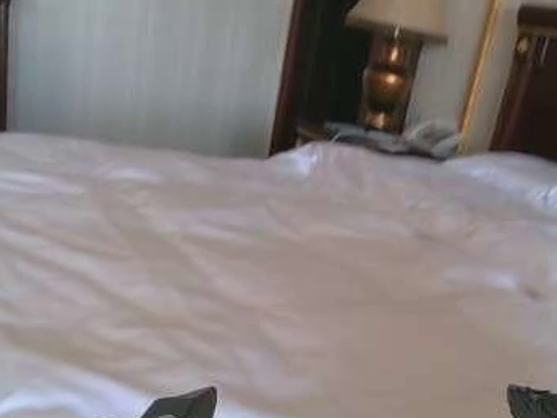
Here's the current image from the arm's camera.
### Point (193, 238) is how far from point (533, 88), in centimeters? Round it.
Approx. 172 centimeters.

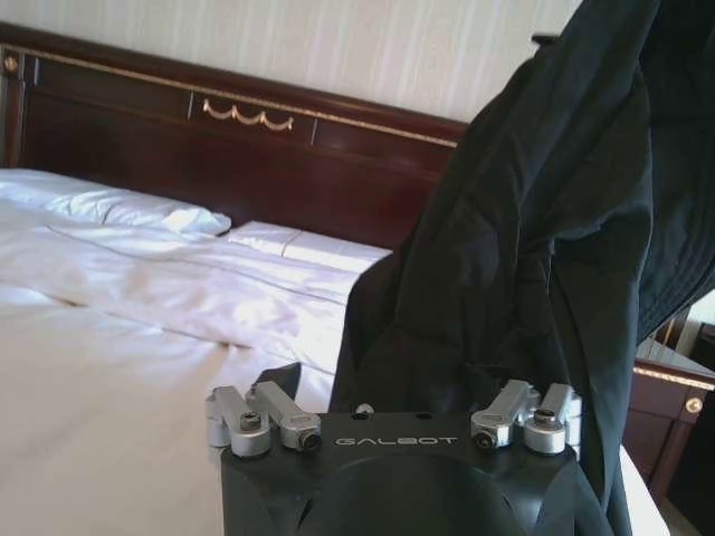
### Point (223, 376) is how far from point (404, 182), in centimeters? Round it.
Approx. 124 centimeters.

